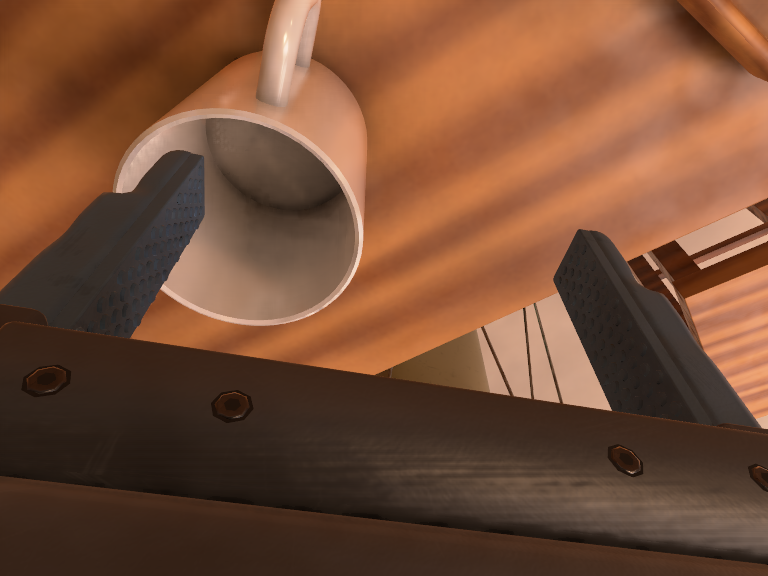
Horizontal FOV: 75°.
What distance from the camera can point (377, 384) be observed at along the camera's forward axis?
6.7 centimetres

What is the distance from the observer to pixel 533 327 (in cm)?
179.1

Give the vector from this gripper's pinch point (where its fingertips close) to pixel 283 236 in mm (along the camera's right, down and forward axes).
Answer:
(-55, -7, 109)

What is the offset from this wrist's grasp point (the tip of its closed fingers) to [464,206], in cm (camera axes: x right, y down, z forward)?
(4.4, -2.7, 13.5)

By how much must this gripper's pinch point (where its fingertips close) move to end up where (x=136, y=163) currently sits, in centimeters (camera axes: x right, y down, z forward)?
(-9.0, -2.4, 2.4)

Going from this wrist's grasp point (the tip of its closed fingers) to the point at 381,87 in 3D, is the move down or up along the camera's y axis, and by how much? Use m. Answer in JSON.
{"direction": "up", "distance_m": 0.080}

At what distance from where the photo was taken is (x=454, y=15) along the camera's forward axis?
22.9 cm

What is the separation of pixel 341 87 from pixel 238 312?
114mm

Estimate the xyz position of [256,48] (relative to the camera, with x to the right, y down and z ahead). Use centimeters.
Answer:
(-6.1, -11.4, 23.8)

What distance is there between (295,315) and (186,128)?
100 millimetres

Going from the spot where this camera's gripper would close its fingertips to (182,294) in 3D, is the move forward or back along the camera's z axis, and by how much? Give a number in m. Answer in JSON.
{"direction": "forward", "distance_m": 0.051}

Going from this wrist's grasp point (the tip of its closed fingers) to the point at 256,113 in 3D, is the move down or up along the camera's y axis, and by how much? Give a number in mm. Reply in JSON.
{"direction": "up", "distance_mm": 35}

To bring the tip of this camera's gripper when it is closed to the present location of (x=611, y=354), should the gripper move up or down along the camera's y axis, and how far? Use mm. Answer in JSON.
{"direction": "down", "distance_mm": 36}

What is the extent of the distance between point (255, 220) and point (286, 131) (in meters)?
0.114

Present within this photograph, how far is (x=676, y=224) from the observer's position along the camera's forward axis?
0.292m

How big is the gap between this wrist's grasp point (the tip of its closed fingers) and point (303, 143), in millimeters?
41

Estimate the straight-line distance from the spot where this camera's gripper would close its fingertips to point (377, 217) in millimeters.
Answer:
142

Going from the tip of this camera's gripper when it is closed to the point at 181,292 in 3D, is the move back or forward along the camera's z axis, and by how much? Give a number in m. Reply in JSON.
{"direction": "forward", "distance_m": 0.052}

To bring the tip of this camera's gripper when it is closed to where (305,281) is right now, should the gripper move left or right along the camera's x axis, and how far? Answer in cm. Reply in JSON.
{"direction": "left", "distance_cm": 3.8}

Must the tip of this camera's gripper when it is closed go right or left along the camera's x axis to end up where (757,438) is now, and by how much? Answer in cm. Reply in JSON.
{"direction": "right", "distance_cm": 5.3}
